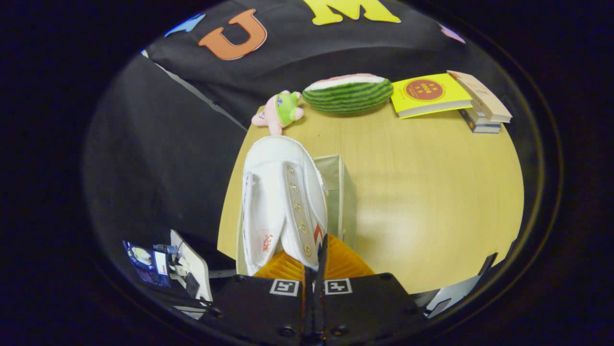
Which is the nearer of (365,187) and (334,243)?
(334,243)

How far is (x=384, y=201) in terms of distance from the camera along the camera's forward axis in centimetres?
34.5

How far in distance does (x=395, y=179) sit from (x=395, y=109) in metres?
0.255

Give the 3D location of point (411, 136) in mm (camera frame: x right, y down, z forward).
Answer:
(286, -142, 373)

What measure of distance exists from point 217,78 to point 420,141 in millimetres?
987

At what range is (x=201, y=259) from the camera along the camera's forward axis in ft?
1.619

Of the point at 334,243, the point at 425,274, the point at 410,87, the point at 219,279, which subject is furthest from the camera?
the point at 219,279

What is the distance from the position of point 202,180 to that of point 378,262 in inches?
37.24

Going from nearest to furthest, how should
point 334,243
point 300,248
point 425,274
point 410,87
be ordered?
point 300,248 → point 334,243 → point 425,274 → point 410,87

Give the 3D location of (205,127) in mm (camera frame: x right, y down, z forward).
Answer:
(-616, -343, 705)

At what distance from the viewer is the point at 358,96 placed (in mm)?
381

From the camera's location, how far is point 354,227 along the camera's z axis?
0.308 m

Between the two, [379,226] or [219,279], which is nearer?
[379,226]

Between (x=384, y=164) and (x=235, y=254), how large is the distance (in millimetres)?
570

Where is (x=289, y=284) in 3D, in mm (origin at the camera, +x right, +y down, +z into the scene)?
(-12, 65, 66)

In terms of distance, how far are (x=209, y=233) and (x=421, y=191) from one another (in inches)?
43.87

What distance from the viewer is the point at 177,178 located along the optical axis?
2.038ft

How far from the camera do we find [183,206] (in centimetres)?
66.7

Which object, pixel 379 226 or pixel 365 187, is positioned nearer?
pixel 379 226

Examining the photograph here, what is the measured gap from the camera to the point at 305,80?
0.625 m

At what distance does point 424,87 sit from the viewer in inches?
12.61

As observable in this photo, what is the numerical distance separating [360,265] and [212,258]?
117.2 cm

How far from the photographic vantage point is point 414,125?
1.248 feet
